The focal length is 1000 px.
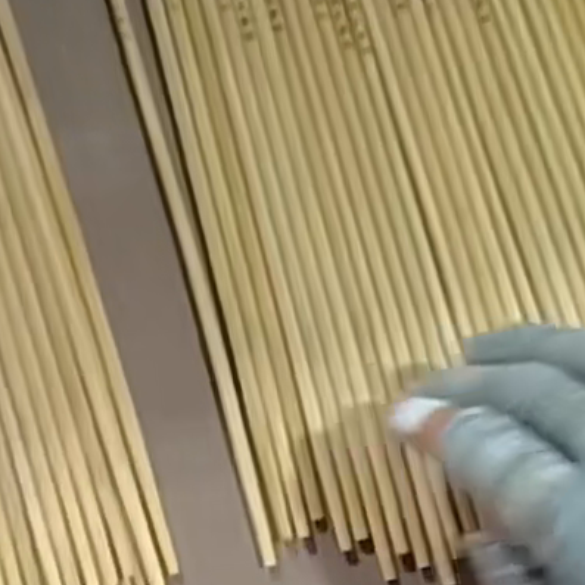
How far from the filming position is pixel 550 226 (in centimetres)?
36.7

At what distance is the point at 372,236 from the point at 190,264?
0.217 feet

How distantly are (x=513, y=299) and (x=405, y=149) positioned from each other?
0.069 meters

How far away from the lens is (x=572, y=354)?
282mm

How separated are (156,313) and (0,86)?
0.109 metres

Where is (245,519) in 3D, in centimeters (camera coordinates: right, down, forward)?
(-1.6, 7.7, 33.4)

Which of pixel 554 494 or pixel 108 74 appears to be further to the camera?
pixel 108 74

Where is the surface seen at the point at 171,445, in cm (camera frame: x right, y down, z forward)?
(-4.2, 5.3, 34.1)

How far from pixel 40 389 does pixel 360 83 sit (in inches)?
6.50

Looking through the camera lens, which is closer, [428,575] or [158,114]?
[428,575]

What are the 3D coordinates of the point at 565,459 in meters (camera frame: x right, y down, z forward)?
(0.070, 0.043, 0.259)

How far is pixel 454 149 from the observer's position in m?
0.377

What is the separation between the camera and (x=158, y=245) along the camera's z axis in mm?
365

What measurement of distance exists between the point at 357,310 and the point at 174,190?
0.267 feet

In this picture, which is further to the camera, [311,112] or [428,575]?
[311,112]

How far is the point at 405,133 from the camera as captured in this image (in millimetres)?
379

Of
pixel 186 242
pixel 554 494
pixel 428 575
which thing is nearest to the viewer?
pixel 554 494

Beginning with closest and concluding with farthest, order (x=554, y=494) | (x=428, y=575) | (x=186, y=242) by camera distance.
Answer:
(x=554, y=494), (x=428, y=575), (x=186, y=242)

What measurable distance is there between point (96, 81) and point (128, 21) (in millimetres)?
28

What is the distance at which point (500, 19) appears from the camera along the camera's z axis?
39.5cm

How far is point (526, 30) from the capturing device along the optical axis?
393 millimetres

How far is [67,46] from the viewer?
0.392m

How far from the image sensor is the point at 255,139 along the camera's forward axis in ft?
1.240
